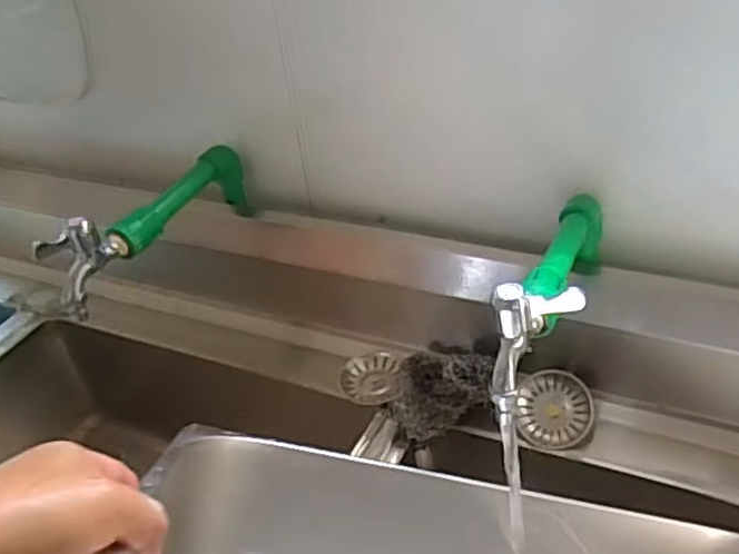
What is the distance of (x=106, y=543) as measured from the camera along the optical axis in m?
0.312

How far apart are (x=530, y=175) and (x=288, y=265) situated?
1.045ft

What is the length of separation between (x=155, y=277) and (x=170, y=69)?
0.261 m

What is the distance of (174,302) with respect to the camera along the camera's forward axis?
945 mm

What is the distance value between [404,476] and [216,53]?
1.647 feet

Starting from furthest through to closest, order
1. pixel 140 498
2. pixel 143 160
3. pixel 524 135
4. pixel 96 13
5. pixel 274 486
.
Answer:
pixel 143 160 → pixel 96 13 → pixel 524 135 → pixel 274 486 → pixel 140 498

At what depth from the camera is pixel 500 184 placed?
0.742 metres

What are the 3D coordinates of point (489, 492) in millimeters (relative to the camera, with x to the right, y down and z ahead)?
(97, 174, 597)

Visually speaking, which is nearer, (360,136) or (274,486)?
(274,486)

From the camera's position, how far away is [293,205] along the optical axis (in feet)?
2.806

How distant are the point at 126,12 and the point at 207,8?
110mm

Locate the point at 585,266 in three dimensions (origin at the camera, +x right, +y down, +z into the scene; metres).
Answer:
(0.206, -0.010, 0.696)

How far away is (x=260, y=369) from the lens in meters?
0.895

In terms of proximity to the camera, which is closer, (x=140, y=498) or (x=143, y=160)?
(x=140, y=498)

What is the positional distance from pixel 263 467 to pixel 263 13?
0.440m

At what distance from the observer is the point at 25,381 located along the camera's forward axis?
3.104 ft

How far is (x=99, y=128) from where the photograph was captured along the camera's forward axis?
0.955 meters

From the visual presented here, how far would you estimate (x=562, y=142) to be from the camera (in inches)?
27.14

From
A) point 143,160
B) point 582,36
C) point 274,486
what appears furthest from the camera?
point 143,160

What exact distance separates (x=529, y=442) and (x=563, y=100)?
31.7 cm

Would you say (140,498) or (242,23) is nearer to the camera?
(140,498)

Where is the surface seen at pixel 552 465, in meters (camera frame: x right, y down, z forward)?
(0.169, 0.174, 0.678)

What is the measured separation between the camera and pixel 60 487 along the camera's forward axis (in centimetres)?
30.4
